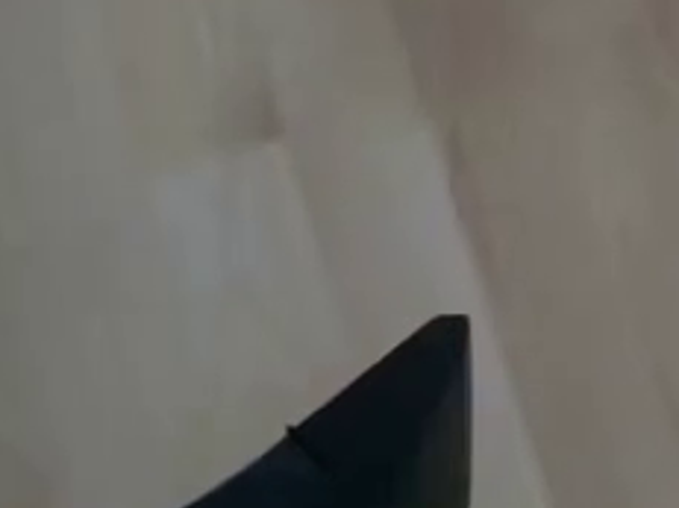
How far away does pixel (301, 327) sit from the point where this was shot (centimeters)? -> Around 28.7 cm.
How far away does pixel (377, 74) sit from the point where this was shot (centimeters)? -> Around 30.1 cm.
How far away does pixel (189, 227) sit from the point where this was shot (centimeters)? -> Around 29.1 cm.
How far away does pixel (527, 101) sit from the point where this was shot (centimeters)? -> Around 30.1 cm.
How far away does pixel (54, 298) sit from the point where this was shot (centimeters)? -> Around 28.7 cm.
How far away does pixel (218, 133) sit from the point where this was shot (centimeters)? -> Around 29.7 cm.
